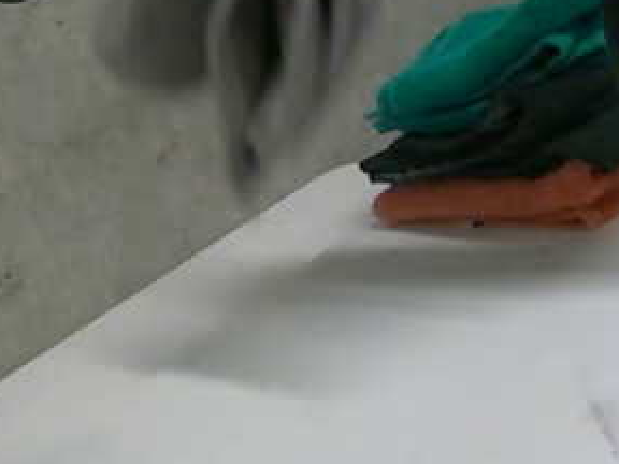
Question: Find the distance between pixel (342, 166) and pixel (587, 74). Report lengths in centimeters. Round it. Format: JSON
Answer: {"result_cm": 49}

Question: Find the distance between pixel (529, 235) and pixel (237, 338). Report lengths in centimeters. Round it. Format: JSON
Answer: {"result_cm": 23}

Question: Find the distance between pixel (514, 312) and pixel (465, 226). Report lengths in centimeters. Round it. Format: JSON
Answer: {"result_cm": 17}

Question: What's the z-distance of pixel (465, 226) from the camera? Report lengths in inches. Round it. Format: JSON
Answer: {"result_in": 27}

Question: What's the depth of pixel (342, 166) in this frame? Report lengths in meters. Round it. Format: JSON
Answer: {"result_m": 1.03}

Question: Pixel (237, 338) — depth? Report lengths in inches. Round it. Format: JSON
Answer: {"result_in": 25}

